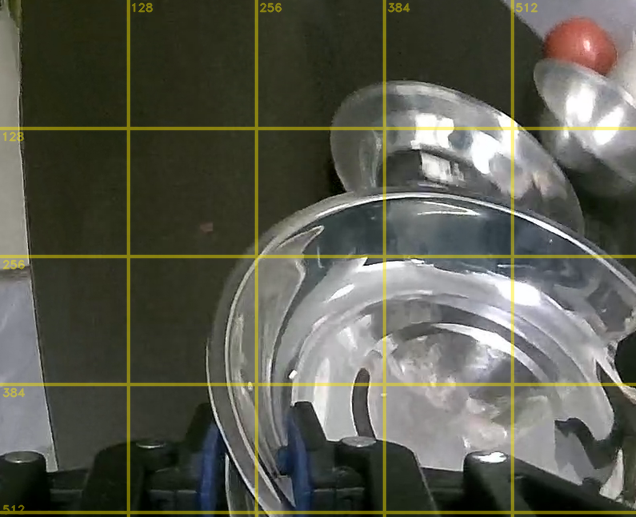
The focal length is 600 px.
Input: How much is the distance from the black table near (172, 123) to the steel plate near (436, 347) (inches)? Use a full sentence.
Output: Going straight from the black table near (172, 123) to the steel plate near (436, 347) covers 8.1in.
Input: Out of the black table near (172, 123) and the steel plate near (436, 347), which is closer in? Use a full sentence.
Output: For the black table near (172, 123) versus the steel plate near (436, 347), closer to the camera is the steel plate.
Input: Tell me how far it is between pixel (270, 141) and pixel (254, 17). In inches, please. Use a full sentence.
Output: The actual distance between pixel (270, 141) and pixel (254, 17) is close to 5.6in.
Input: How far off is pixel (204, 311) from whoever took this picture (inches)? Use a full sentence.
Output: The distance from the camera to pixel (204, 311) comes out to 10.0in.
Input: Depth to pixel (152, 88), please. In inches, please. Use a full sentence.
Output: The camera depth at pixel (152, 88) is 13.3in.
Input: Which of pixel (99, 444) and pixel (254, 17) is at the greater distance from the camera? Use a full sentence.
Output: Given pixel (99, 444) and pixel (254, 17), the farther one from the lens is pixel (254, 17).
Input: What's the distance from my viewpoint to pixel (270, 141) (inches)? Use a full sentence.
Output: The depth of pixel (270, 141) is 13.1in.
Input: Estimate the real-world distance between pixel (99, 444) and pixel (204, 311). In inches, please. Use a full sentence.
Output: The Euclidean distance from pixel (99, 444) to pixel (204, 311) measures 3.0in.
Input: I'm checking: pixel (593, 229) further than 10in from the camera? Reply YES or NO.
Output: YES
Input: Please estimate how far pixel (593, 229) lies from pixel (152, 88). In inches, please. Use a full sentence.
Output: The distance of pixel (593, 229) from pixel (152, 88) is about 11.8in.
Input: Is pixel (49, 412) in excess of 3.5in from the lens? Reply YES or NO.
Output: YES
